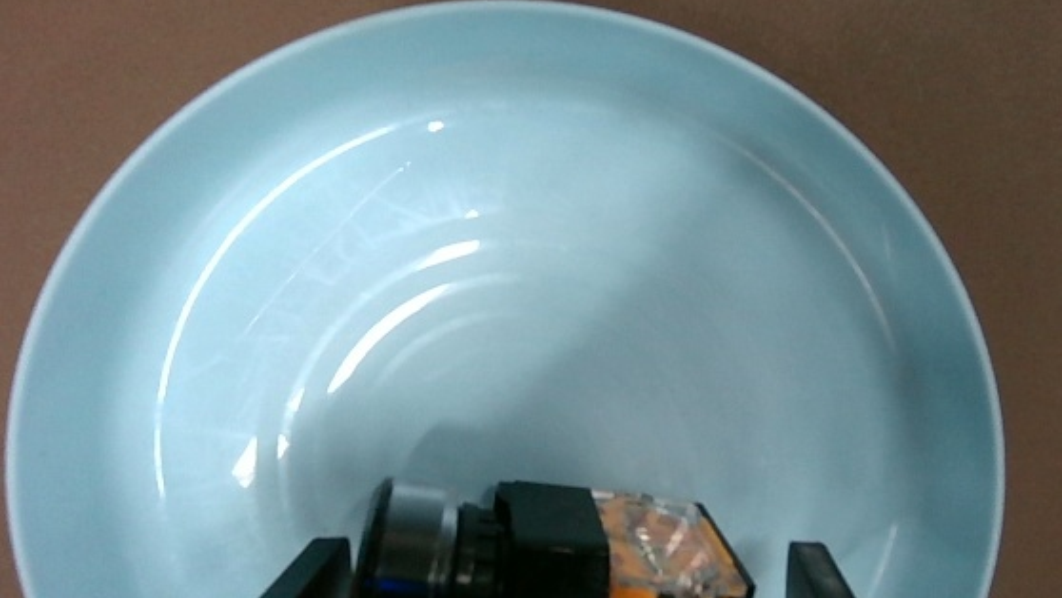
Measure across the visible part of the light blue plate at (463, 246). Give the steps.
Real span ≈ 17.4 cm
Opposite edges: (34, 315), (997, 420)
Apparent span = sqrt((997 - 34)^2 + (420 - 315)^2) = 969 px
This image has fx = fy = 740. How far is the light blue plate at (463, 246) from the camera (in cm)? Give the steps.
Depth = focal length * real span / apparent span = 740 * 17.4 / 969 = 13.3 cm
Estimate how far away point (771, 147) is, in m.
0.136
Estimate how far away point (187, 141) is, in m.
0.127
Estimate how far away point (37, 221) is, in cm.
14.5
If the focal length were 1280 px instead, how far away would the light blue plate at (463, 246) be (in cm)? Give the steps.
Depth = focal length * real span / apparent span = 1280 * 17.4 / 969 = 23.0 cm
